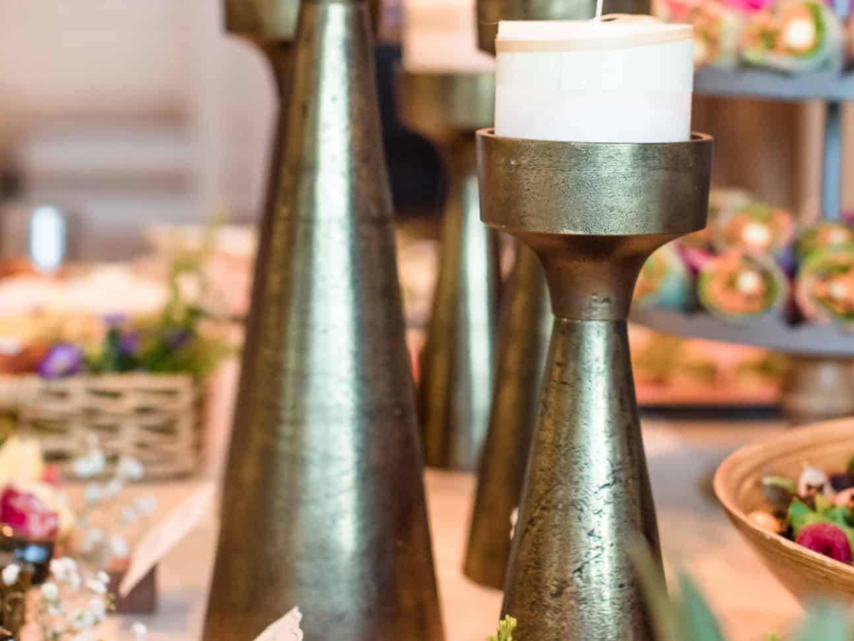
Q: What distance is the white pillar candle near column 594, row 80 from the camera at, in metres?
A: 0.926 metres.
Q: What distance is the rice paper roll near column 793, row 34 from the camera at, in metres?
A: 1.407 metres.
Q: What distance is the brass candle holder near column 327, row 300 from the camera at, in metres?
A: 1.051 metres.
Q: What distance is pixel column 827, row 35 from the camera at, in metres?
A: 1.414 metres.
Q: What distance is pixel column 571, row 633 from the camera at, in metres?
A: 0.946 metres.
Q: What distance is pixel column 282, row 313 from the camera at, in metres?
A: 1.056 metres.
